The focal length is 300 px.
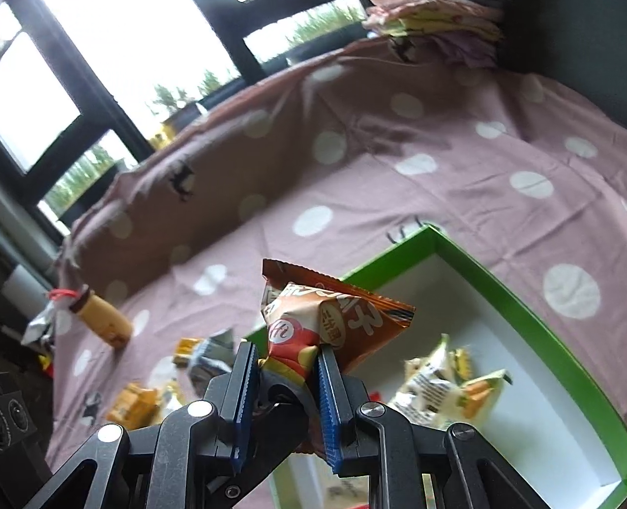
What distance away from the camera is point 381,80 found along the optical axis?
55.1 centimetres

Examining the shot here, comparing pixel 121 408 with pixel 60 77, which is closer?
pixel 121 408

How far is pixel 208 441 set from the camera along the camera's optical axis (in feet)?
0.214

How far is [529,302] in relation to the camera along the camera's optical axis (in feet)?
0.757

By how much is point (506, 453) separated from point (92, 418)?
58.3 centimetres

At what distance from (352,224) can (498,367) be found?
0.279 metres

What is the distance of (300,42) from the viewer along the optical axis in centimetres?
112.6

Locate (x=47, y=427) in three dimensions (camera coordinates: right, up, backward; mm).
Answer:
(-1508, -979, -1009)

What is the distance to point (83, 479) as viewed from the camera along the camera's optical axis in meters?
0.041

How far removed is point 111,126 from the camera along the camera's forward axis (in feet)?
3.189

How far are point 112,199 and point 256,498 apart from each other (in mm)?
731

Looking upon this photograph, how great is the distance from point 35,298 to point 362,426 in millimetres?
1400

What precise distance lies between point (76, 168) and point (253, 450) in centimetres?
151.3

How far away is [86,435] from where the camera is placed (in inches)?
13.28

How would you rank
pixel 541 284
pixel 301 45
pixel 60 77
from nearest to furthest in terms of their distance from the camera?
1. pixel 541 284
2. pixel 60 77
3. pixel 301 45

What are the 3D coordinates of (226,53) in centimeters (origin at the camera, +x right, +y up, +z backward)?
(-34.3, 86.7, -105.3)

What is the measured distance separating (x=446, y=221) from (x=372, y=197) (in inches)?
5.25

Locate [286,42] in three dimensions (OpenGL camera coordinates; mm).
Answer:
(-94, 944, -1101)

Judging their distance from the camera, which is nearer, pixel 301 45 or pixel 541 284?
pixel 541 284

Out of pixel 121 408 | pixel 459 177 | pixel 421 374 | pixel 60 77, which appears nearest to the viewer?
pixel 421 374

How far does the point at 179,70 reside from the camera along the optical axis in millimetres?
1043

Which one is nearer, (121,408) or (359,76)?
(121,408)

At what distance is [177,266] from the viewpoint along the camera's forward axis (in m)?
0.591
